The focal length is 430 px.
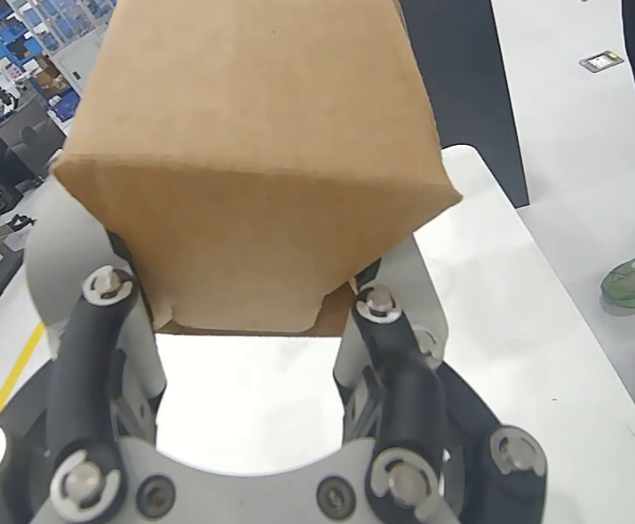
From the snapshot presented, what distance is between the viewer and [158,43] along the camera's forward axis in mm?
82

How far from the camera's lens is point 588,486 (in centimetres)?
35.3

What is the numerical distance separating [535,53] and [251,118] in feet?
7.750

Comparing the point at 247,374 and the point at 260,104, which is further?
the point at 247,374

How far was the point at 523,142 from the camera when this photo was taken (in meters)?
1.636

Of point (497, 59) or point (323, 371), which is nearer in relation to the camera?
point (323, 371)

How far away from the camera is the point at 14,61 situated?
5057 mm

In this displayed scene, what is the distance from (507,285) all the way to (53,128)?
497.2cm

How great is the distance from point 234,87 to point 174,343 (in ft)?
1.960

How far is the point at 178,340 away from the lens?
0.625m

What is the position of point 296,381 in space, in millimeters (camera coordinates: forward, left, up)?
(509, 25, -135)

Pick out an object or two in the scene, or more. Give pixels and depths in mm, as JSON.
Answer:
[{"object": "box", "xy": [250, 152], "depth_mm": 79}]

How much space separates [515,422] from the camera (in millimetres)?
400

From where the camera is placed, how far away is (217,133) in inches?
3.07

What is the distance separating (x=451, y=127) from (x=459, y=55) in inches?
8.23

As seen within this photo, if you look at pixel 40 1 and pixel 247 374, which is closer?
pixel 247 374

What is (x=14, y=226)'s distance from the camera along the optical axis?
10.026ft

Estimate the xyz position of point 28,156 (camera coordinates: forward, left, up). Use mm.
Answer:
(3712, 2838, 1005)
